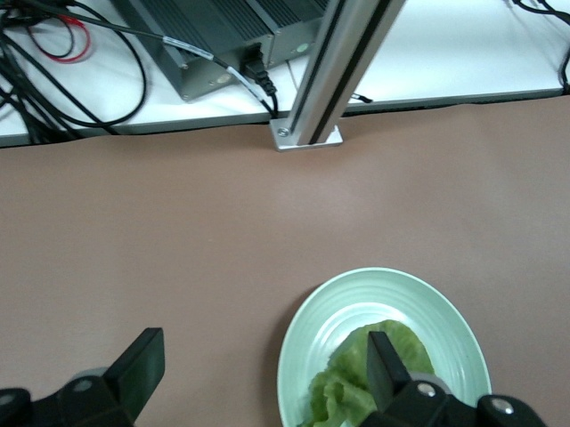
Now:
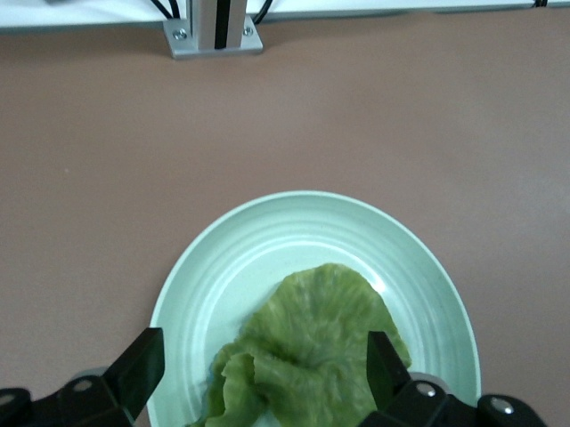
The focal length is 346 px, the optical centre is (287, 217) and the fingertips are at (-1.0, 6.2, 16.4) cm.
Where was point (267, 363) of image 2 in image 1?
[351, 389]
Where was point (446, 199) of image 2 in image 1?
[473, 269]
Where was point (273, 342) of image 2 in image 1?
[352, 373]
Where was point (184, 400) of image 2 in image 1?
[295, 408]
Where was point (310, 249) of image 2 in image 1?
[376, 308]
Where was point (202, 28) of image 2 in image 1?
[304, 131]
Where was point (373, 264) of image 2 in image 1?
[420, 321]
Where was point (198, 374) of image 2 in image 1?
[302, 392]
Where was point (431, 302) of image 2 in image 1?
[459, 352]
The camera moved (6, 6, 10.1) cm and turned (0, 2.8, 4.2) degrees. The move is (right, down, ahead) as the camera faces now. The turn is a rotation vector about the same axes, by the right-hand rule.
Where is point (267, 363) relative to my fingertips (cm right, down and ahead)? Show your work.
Same point in image 1: (351, 389)
Lens distortion: small
Corrected for the turn = (351, 389) rotated by (0, -2.8, -4.2) degrees = (346, 383)
Shift in x = 346 - 267 = 79 px
Pixels from centre = 346 - 287 = 59 px
Depth = (focal length * move right - pixels from centre * move ahead) / shift = (346 * 6 - 59 * 10.1) / 79 = (2076 - 595.9) / 79 = 1480.1 / 79 = 18.7 cm
Right of the camera = (x - centre x) * depth / focal length = (267 - 287) * 18.7 / 346 = -1.1 cm
Down from the camera = (y - centre y) * depth / focal length = (363 - 217) * 18.7 / 346 = 7.9 cm
From the fingertips = (right, down, depth) - fingertips = (-1.1, 7.9, 18.7) - (-1.0, 6.2, 16.4) = (-0.1, 1.7, 2.3) cm
Between the fingers? no
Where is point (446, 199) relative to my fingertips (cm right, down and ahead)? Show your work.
Same point in image 1: (473, 269)
Lens distortion: small
Corrected for the turn = (473, 269) rotated by (0, -2.8, -4.2) degrees = (455, 255)
Shift in y = 255 - 199 = 56 px
Pixels from centre = 255 - 217 = 38 px
Depth = (focal length * move down - pixels from centre * move ahead) / shift = (346 * 6 - 38 * 10.1) / 56 = (2076 - 383.8) / 56 = 1692.2 / 56 = 30.2 cm
Right of the camera = (x - centre x) * depth / focal length = (446 - 287) * 30.2 / 346 = 13.9 cm
Down from the camera = (y - centre y) * depth / focal length = (199 - 217) * 30.2 / 346 = -1.6 cm
From the fingertips = (right, down, depth) - fingertips = (13.9, -1.6, 30.2) - (-1.0, 6.2, 16.4) = (14.9, -7.8, 13.8) cm
Between the fingers? no
